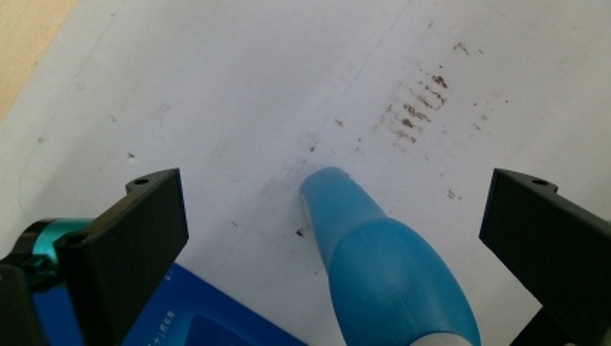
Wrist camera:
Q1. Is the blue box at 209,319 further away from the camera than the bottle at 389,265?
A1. Yes

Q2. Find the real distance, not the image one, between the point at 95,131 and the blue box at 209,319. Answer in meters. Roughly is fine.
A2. 0.17

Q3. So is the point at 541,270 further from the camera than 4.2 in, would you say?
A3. No

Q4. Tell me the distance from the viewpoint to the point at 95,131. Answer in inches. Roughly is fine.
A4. 10

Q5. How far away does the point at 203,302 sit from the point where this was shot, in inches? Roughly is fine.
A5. 10

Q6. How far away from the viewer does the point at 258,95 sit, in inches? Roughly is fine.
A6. 10

